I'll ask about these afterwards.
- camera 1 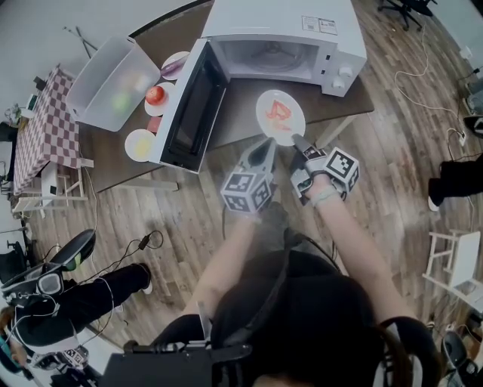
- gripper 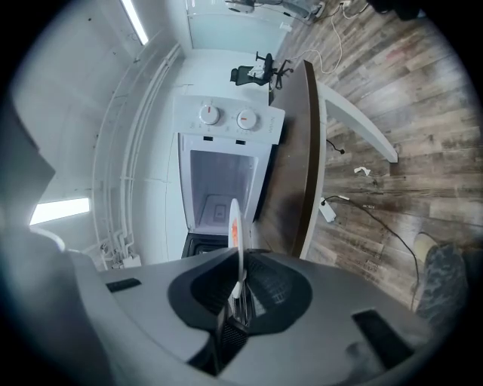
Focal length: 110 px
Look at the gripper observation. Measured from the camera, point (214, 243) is 35.7 cm away.
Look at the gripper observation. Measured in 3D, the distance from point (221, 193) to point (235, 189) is 7.9 cm.
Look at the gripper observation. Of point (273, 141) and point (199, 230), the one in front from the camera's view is point (273, 141).
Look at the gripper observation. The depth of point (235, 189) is 59.8 cm.
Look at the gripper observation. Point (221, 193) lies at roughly 59.7 cm from the camera.
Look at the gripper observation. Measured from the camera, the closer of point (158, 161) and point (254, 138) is point (254, 138).
